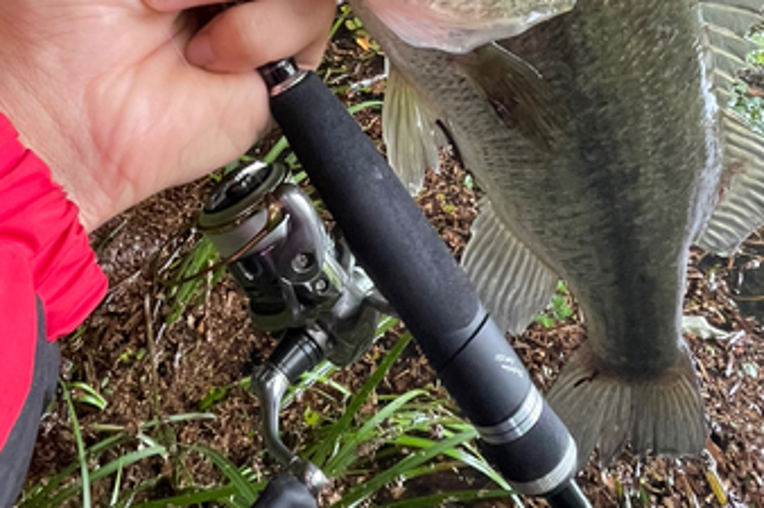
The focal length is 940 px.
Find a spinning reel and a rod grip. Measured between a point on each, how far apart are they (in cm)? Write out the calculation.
Spinning reel: pixel (308, 326), depth ≈ 29.0 cm
Rod grip: pixel (426, 290), depth ≈ 23.7 cm
Offset across the image ≈ 3.9 cm
Depth offset = 29.0 − 23.7 = 5.3 cm
Distance = √(offset across the image² + depth offset²) = √(3.9² + 5.3²) = 6.6 cm
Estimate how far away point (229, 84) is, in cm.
27.4
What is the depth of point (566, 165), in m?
0.275
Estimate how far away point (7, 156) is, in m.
0.227
